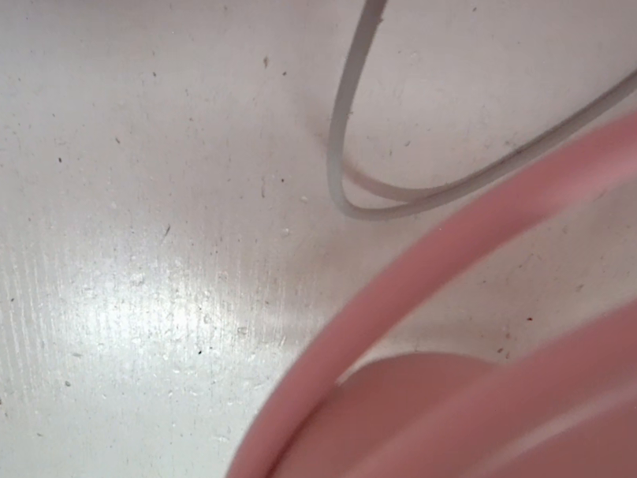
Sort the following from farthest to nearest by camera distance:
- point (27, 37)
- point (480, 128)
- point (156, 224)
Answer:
1. point (480, 128)
2. point (156, 224)
3. point (27, 37)

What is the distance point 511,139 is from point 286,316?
0.317ft

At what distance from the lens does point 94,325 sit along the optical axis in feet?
0.576

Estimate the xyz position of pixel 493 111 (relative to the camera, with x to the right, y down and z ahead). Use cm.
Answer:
(5.5, -3.9, 19.3)

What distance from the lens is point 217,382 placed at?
20.1cm

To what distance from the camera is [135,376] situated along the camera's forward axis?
18.8cm

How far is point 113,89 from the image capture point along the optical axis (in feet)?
0.494

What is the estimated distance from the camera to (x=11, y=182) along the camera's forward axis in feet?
0.492

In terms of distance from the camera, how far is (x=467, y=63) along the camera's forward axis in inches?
7.24

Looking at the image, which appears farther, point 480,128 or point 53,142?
point 480,128

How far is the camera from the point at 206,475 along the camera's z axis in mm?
216

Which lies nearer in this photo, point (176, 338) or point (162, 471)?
point (176, 338)

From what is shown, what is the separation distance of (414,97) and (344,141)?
26 mm

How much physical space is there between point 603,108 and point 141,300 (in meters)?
0.170

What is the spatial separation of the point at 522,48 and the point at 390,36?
45 millimetres

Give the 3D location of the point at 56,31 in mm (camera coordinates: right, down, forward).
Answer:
(-74, -54, 141)

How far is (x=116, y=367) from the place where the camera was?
185mm
